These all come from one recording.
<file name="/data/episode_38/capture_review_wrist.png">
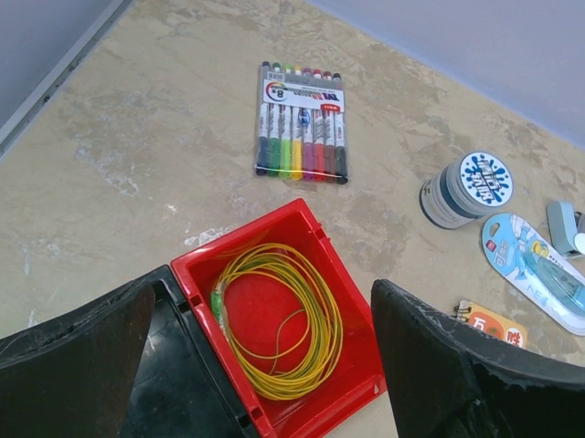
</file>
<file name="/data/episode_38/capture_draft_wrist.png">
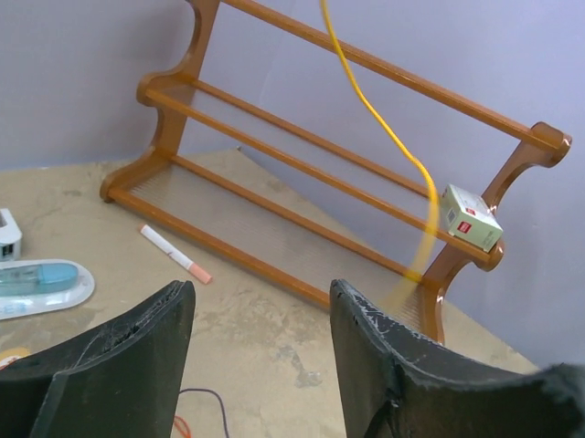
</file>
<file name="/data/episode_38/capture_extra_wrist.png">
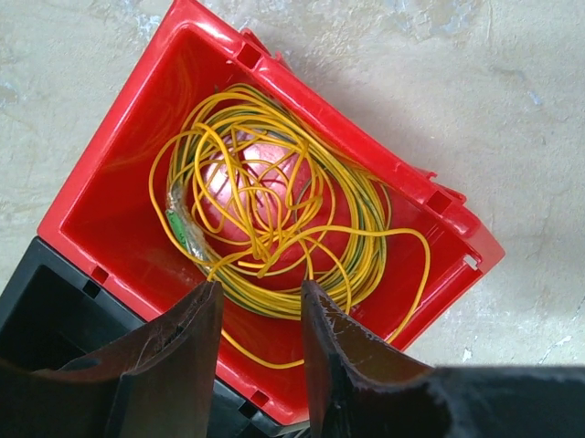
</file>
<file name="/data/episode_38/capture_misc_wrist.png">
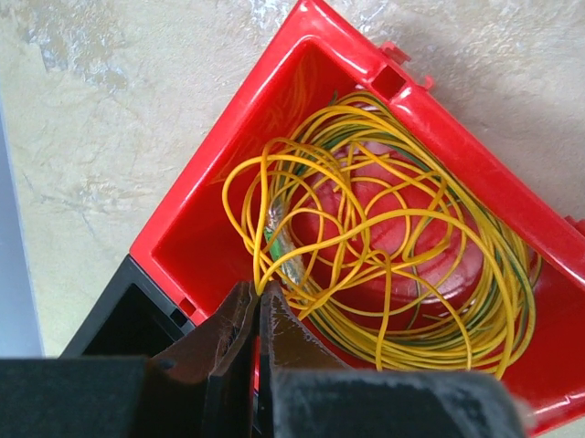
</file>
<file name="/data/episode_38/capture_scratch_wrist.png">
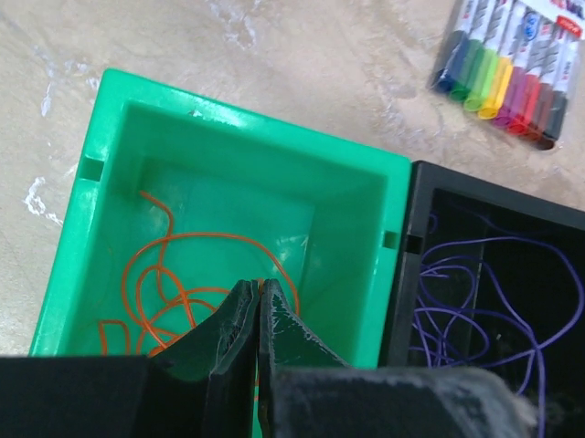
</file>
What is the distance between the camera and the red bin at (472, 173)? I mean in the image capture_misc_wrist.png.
0.106 meters.

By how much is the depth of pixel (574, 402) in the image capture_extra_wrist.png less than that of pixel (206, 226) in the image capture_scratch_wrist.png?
0.179 meters.

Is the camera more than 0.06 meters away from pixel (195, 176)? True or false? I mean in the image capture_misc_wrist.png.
True.

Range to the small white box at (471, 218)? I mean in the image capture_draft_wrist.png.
0.470 meters.

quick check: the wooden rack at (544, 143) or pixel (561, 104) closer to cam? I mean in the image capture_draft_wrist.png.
The wooden rack at (544, 143).

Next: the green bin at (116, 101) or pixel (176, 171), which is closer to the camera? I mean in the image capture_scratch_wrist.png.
The green bin at (116, 101).

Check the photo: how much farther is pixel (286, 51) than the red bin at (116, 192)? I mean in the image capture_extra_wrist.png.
0.032 meters.

